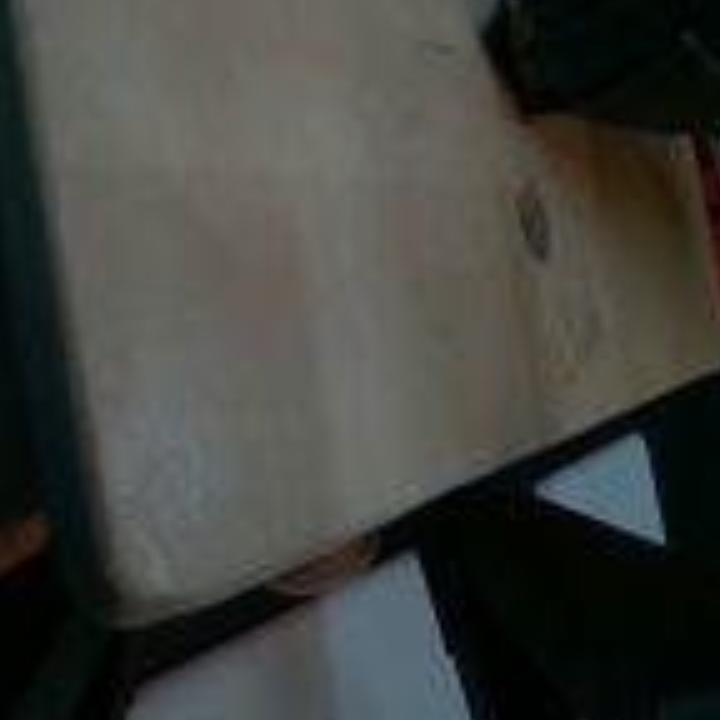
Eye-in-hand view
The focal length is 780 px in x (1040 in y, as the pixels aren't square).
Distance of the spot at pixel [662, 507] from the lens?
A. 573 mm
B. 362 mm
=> B
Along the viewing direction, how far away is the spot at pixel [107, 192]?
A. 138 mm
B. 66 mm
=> B
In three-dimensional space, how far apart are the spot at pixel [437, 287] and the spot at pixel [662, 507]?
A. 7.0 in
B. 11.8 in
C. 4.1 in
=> B
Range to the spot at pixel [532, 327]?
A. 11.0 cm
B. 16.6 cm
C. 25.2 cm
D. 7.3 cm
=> A
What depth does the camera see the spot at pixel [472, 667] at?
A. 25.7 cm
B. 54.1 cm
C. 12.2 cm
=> C
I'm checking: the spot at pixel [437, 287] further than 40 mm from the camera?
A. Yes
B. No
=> A
